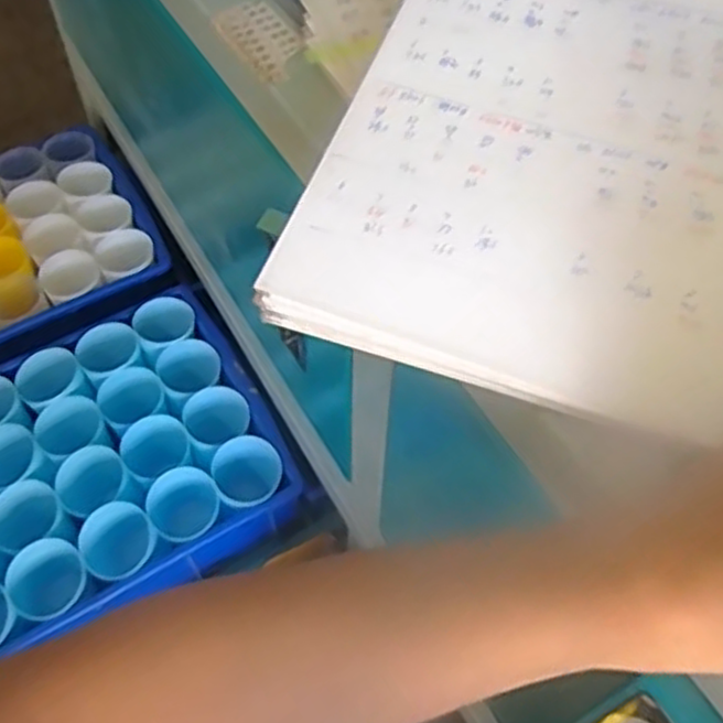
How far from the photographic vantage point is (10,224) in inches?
34.45

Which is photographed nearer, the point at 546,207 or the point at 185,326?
the point at 546,207

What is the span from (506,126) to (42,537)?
57.2cm

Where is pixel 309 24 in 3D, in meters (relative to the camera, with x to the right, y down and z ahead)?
(-0.027, -0.177, 0.391)

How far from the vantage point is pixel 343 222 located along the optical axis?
296 mm

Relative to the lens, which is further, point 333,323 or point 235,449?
point 235,449

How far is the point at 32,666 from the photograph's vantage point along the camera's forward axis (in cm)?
28.2

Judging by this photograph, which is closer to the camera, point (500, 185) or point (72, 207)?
point (500, 185)

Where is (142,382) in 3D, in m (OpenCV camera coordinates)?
(-0.220, 0.020, 0.784)

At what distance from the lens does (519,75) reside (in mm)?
334

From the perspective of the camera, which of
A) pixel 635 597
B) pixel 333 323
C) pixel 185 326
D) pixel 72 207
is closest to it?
pixel 635 597

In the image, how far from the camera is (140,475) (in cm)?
73.2

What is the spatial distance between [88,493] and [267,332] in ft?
0.737

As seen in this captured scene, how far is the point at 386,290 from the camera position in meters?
0.283

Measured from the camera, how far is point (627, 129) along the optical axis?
1.052 ft

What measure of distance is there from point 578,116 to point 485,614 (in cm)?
20.3

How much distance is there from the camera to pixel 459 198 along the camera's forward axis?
30.5 cm

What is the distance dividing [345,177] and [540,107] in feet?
0.301

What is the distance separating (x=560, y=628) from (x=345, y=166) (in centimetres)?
18.2

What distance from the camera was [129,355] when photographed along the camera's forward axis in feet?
2.593

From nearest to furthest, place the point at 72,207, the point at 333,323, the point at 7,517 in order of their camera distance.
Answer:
the point at 333,323, the point at 7,517, the point at 72,207

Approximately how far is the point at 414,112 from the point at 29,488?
0.566 m

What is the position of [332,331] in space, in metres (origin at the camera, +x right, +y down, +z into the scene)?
(-0.011, -0.012, 0.284)
